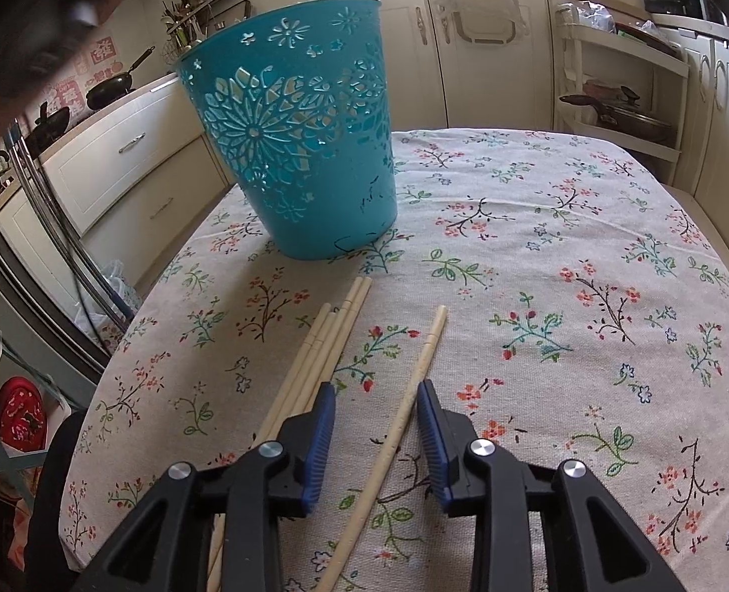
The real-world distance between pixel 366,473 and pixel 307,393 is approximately 0.05 m.
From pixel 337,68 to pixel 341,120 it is 0.03 m.
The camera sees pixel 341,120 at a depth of 0.14 m.
